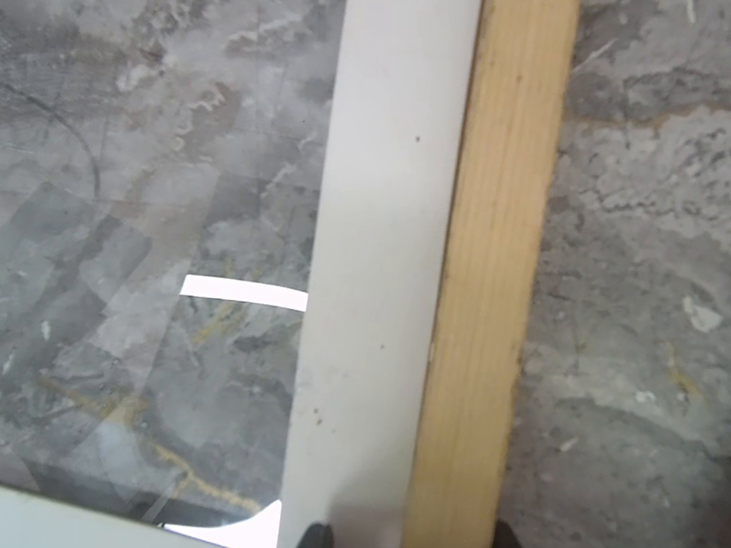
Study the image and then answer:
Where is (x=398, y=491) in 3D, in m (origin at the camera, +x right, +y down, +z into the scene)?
(0.007, 0.040, 0.103)

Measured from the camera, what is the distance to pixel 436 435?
8.2 centimetres

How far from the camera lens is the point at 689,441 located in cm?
9.1

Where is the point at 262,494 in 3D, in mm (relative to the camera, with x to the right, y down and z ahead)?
(-21, 43, 110)

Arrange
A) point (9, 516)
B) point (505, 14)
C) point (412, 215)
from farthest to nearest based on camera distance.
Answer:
point (9, 516), point (412, 215), point (505, 14)

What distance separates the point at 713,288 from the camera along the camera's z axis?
89 mm

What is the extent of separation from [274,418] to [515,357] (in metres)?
0.054

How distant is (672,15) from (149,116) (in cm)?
10.5

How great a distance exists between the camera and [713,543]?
9.1 centimetres

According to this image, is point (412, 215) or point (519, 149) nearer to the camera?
point (519, 149)

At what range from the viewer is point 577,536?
9.6cm

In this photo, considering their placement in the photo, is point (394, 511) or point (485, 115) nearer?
point (485, 115)

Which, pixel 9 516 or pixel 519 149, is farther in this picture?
pixel 9 516

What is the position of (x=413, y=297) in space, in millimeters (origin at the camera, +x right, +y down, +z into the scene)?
(10, 4, 101)

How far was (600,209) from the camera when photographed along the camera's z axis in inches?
3.66

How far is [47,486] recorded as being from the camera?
0.398 feet

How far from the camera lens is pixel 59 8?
4.55 inches

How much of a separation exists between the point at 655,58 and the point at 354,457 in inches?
3.61

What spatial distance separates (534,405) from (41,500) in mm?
109

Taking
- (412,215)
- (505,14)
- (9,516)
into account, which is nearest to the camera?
(505,14)

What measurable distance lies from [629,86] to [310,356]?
7.9 centimetres

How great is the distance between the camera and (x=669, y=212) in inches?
3.55

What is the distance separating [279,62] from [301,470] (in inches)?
3.08
